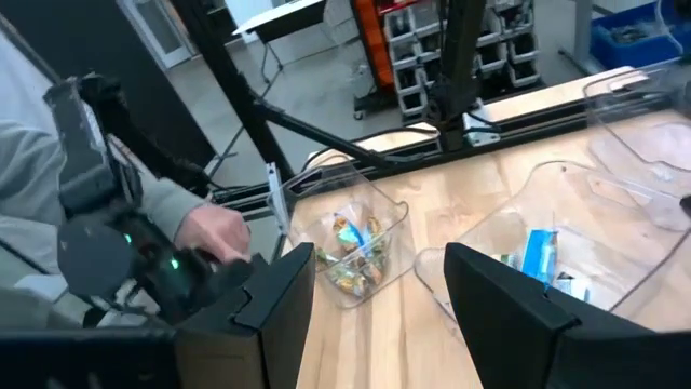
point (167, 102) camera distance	2.75 metres
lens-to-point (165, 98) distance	2.73 metres
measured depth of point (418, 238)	0.57 metres
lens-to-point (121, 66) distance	2.43 metres
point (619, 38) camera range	2.14 metres
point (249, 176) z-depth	2.72 metres
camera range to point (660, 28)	2.05 metres
